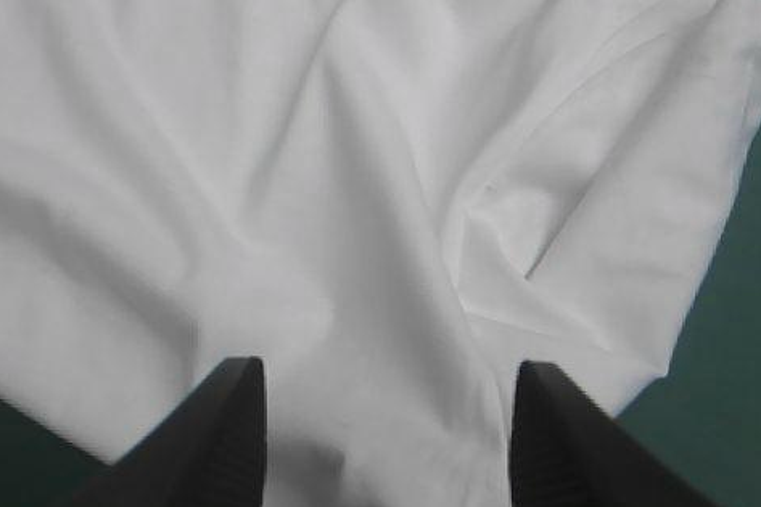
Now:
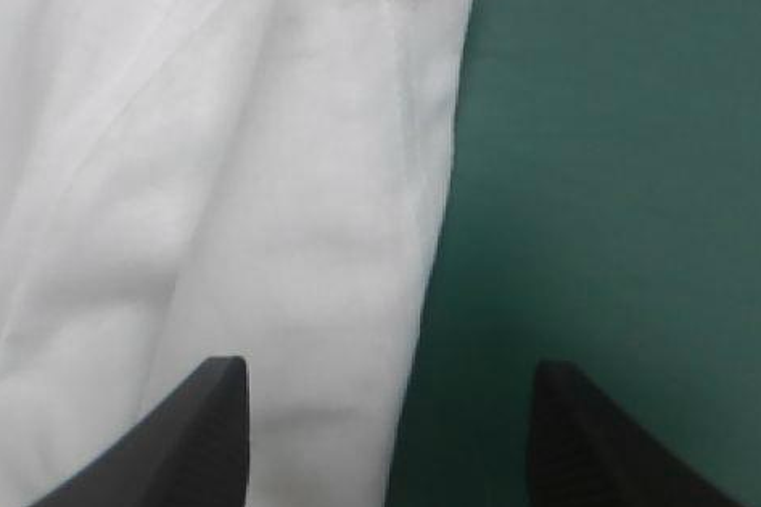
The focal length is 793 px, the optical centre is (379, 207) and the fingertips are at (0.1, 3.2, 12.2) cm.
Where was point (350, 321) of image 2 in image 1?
[690, 224]
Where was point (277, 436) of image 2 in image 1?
[630, 279]
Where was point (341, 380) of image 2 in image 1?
[678, 256]
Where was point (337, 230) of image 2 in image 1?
[694, 175]
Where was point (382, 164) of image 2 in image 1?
[726, 147]
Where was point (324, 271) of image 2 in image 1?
[683, 194]
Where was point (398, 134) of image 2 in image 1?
[732, 136]
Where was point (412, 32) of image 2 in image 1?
[755, 85]
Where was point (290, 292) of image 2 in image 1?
[662, 199]
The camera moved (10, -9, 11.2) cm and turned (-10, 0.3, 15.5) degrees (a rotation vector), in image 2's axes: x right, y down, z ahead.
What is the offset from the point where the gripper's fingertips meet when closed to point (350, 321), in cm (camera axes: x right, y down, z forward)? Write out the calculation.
In image 1: (690, 224)
Lens distortion: small
Without the rotation = (690, 224) rotated by (10, -0.3, -15.5) degrees = (666, 1)
Parallax in y = 1 - 321 = -320 px
Pixels from centre = 1 - 207 = -206 px
Depth = (focal length * move down - pixels from centre * move ahead) / parallax = (793 * (-9) - (-206) * 11.2) / (-320) = (-7137 - (-2307.2)) / (-320) = -4829.8 / (-320) = 15.1 cm
Right of the camera = (x - centre x) * depth / focal length = (350 - 379) * 15.1 / 793 = -0.6 cm
Down from the camera = (y - centre y) * depth / focal length = (321 - 207) * 15.1 / 793 = 2.2 cm
Offset = (right, down, depth) - fingertips = (-0.6, 2.2, 15.1) - (0.1, 3.2, 12.2) = (-0.7, -1.0, 2.9) cm
Would the fingertips close on that exact spot? no
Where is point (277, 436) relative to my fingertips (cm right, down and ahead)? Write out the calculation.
In image 1: (630, 279)
Lens distortion: small
Without the rotation = (630, 279) rotated by (10, -0.3, -15.5) degrees = (619, 72)
Parallax in y = 72 - 436 = -364 px
Pixels from centre = 72 - 207 = -135 px
Depth = (focal length * move down - pixels from centre * move ahead) / parallax = (793 * (-9) - (-135) * 11.2) / (-364) = (-7137 - (-1512)) / (-364) = -5625 / (-364) = 15.5 cm
Right of the camera = (x - centre x) * depth / focal length = (277 - 379) * 15.5 / 793 = -2.0 cm
Down from the camera = (y - centre y) * depth / focal length = (436 - 207) * 15.5 / 793 = 4.5 cm
Offset = (right, down, depth) - fingertips = (-2.0, 4.5, 15.5) - (0.1, 3.2, 12.2) = (-2.1, 1.3, 3.3) cm
Would the fingertips close on that exact spot? no
